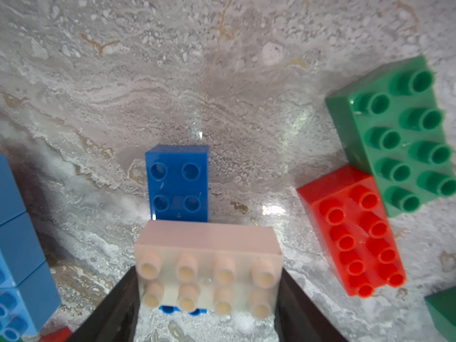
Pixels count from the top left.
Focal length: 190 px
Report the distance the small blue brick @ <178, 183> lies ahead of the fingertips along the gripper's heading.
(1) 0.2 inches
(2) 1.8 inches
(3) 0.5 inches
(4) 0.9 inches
(4)
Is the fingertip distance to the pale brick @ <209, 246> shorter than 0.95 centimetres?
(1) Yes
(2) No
(2)
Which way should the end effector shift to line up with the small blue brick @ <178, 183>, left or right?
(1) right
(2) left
(2)
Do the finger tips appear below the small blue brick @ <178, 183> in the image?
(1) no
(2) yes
(2)
